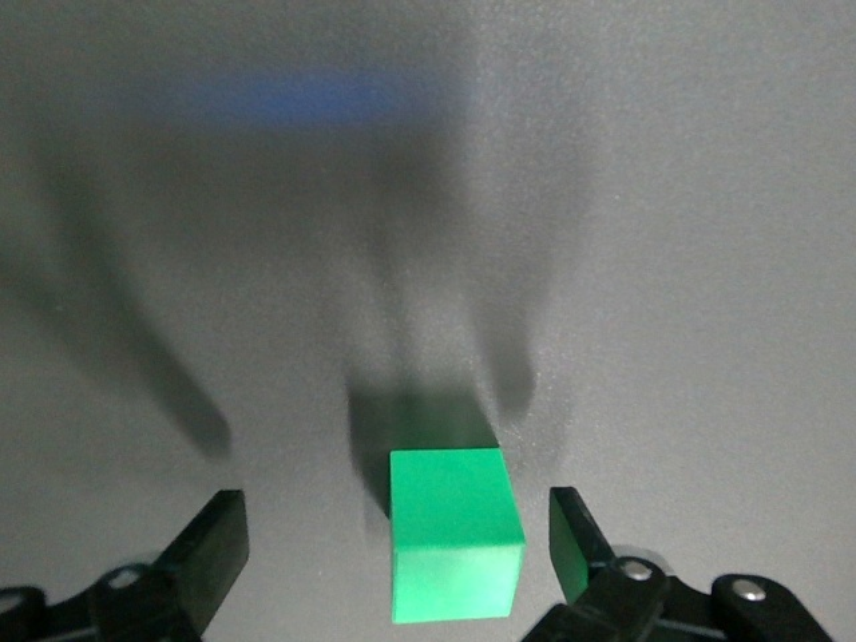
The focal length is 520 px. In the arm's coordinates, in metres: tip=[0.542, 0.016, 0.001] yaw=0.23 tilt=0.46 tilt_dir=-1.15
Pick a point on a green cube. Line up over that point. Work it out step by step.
Green cube: pixel (454, 549)
Spot straight below the gripper: (399, 522)
Gap right in the picture ≈ 0.014 m
Gap up in the picture ≈ 0.019 m (measured in the arm's xy plane; from this camera angle, the point appears below the landing spot)
Picture right, in the arm's axes = (cos(yaw), sin(yaw)) = (cos(0.23), sin(0.23)) = (0.974, 0.228)
Picture up, in the arm's axes = (-sin(yaw), cos(yaw)) = (-0.228, 0.974)
Move = gap right × picture right + gap up × picture up = 0.014 × (0.974, 0.228) + 0.019 × (-0.228, 0.974) = (0.009, 0.022) m
New position = tip + move = (0.542, 0.016) + (0.009, 0.022) = (0.551, 0.038) m
Length of the move = √(0.009² + 0.022²) = 0.024 m
Lined up before moving (within 0.02 m)? 0.024 ≥ 0.02, so no
